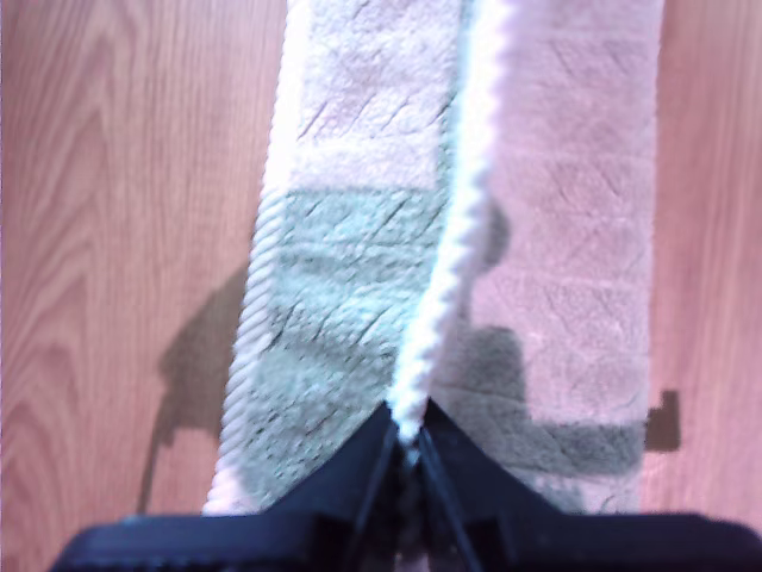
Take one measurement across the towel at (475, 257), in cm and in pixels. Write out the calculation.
Real size ≈ 14.2 cm
Edges: (252, 250), (648, 264)
Size in pixels = √((648 − 252)² + (264 − 250)²) = 396 px
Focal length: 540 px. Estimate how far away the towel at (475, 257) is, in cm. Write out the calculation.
Depth = focal length × real size / size in pixels = 540 × 14.2 / 396 = 19.4 cm
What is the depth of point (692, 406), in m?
0.18
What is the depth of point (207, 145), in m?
0.22
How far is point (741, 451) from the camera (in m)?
0.17
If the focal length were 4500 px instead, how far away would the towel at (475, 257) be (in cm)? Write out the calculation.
Depth = focal length × real size / size in pixels = 4500 × 14.2 / 396 = 161.4 cm
